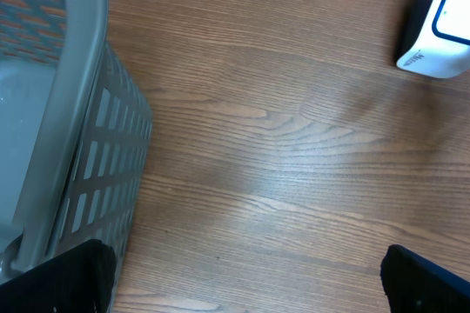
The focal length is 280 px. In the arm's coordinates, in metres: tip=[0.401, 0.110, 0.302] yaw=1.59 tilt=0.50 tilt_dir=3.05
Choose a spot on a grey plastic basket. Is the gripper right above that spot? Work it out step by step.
Grey plastic basket: at (58, 111)
Going straight down, the gripper lands at: (231, 190)
Gap right in the image ~ -0.075 m
Gap up in the image ~ 0.052 m
Image right, in the arm's axes = (cos(yaw), sin(yaw)) = (cos(1.59), sin(1.59)) = (-0.019, 1.000)
Image up, in the arm's axes = (-sin(yaw), cos(yaw)) = (-1.000, -0.019)
Move = gap right * image right + gap up * image up = -0.075 * (-0.019, 1.000) + 0.052 * (-1.000, -0.019) = (-0.051, -0.076) m
New position = tip + move = (0.401, 0.110) + (-0.051, -0.076) = (0.350, 0.034) m
Length of the move = sqrt((-0.051)**2 + (-0.076)**2) = 0.092 m
Lined up (within 0.02 m)? 0.092 >= 0.02, so no
